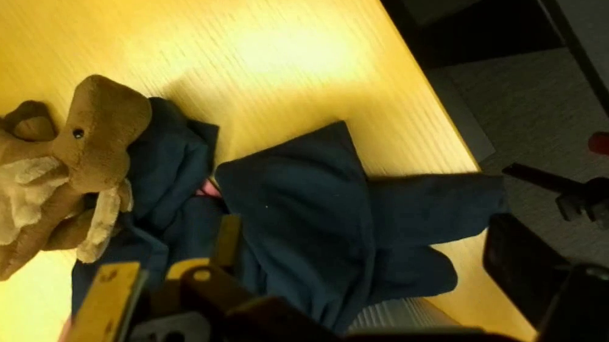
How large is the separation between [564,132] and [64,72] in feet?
3.748

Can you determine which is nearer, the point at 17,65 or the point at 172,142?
the point at 172,142

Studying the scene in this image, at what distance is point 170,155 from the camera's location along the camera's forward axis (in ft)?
1.057

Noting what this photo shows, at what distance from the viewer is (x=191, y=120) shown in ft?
1.217

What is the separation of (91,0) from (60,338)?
30.9 centimetres

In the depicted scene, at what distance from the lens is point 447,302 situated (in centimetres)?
40.4

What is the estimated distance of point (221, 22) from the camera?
363mm

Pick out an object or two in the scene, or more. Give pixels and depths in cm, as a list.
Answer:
- toy (47, 178): 27.4 cm

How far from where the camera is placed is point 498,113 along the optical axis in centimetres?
112.8

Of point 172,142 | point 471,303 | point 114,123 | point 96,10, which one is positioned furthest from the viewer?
point 471,303

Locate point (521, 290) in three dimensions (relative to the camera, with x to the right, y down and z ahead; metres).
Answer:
(0.064, 0.035, 0.133)

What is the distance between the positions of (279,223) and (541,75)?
1.023m

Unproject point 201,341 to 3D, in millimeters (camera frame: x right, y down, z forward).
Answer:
(-24, 40, 103)

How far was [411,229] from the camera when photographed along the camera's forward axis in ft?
1.184

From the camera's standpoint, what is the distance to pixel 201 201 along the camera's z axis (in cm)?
35.1

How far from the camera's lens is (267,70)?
36.9cm

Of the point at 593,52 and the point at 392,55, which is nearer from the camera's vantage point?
the point at 593,52

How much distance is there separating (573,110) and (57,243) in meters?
1.183
